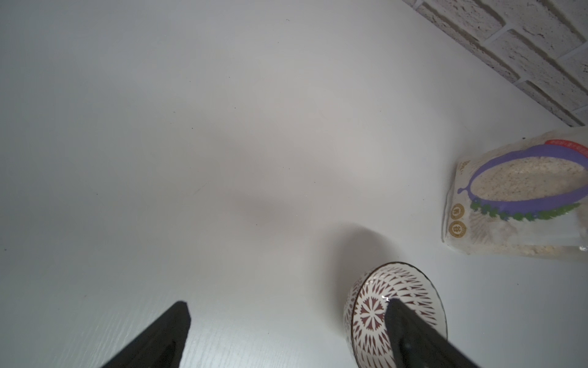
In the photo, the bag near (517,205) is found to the right of the gripper.
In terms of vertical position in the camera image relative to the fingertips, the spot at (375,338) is further down.
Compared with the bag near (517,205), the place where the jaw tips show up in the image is lower.
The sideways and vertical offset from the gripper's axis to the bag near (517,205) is 27.3 cm right and 4.0 cm down.
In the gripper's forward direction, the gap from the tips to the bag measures 14.9 cm.
